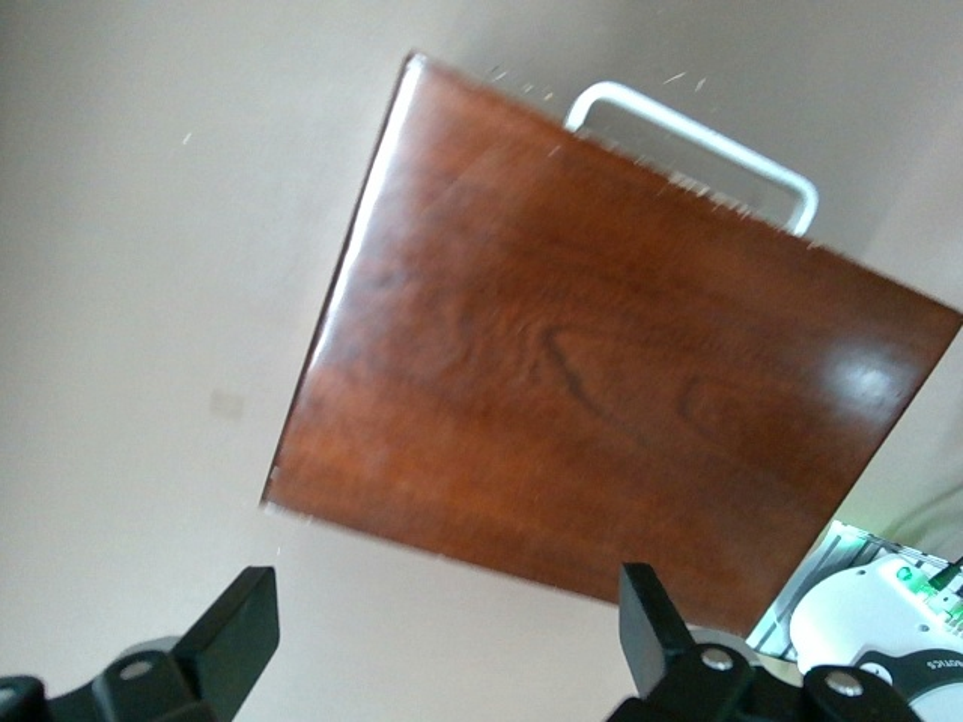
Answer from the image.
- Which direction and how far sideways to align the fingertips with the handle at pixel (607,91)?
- Right: 10.8 centimetres.
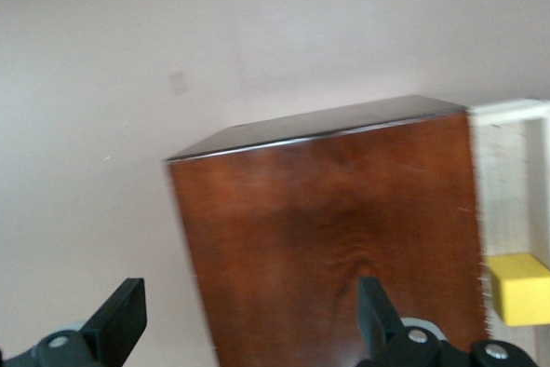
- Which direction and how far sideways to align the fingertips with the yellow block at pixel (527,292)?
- Right: 25.9 centimetres.
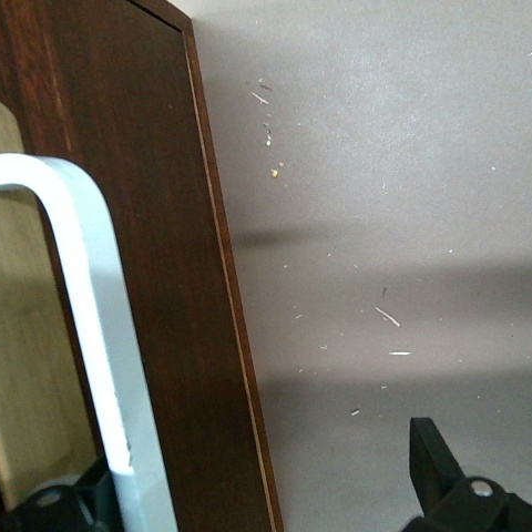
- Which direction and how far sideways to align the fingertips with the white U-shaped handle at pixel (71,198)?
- Left: 5.0 centimetres.
